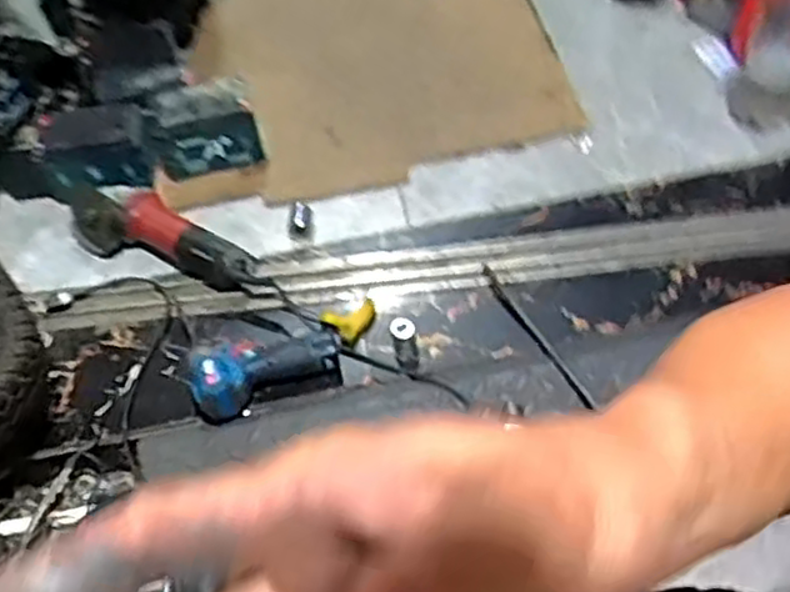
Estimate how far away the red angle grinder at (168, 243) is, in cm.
118.3
